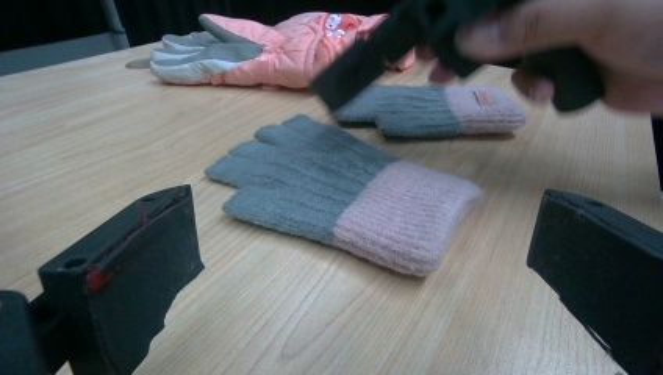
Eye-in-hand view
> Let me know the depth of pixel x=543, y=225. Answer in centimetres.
9
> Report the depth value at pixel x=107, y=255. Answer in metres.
0.06
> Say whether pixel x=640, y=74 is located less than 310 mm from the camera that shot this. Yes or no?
Yes
